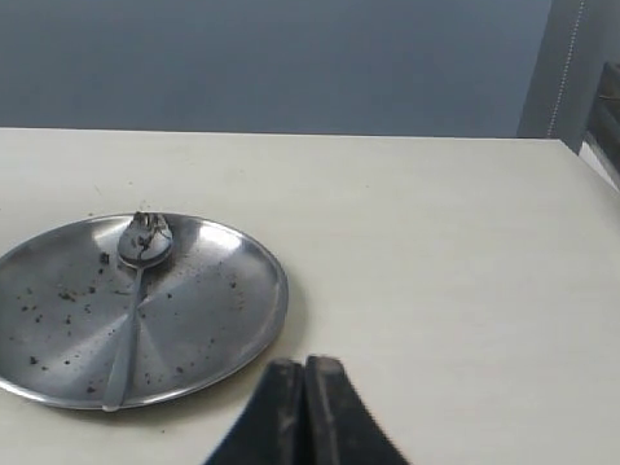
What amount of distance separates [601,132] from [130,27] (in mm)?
610

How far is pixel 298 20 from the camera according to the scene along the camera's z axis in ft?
2.927

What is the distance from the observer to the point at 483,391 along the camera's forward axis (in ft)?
1.280

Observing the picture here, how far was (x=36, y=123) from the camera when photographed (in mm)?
924

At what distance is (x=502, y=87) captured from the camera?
0.977 m

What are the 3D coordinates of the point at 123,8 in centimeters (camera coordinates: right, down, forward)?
(-25.0, -30.0, 86.1)

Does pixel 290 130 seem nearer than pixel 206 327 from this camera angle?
No

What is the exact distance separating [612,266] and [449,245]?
0.421ft

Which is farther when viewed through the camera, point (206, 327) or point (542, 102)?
point (542, 102)

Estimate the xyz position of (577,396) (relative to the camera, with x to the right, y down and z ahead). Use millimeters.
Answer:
(163, 100, 392)

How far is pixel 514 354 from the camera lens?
1.376ft

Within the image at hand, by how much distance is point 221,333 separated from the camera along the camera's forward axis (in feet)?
1.333

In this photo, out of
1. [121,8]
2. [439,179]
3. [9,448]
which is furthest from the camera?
[121,8]

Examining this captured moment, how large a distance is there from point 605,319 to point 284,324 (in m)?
0.228

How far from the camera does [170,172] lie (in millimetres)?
596

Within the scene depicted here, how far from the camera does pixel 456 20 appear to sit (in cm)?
91.4

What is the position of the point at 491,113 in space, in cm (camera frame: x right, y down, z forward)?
(28.2, -18.5, 99.7)

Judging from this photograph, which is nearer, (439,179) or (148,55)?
(439,179)

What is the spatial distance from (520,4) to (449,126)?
197mm

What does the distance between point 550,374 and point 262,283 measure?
0.197 m

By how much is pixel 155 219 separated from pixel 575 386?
0.307 metres

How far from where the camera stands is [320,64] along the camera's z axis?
0.926 metres

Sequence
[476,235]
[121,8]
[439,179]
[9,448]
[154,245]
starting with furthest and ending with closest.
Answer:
[121,8] → [439,179] → [476,235] → [154,245] → [9,448]
